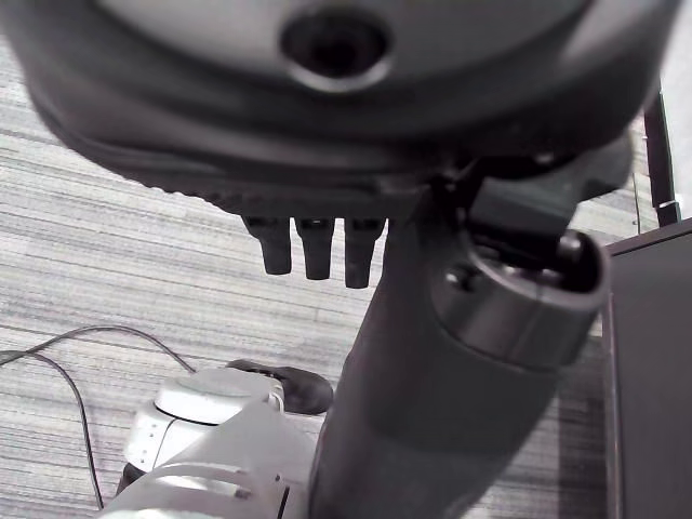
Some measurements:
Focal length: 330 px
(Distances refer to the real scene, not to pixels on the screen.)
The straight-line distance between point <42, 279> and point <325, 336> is 54 centimetres.
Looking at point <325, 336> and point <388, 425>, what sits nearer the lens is point <388, 425>.
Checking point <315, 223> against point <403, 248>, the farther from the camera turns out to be point <315, 223>.
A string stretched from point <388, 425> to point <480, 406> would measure 3 centimetres.
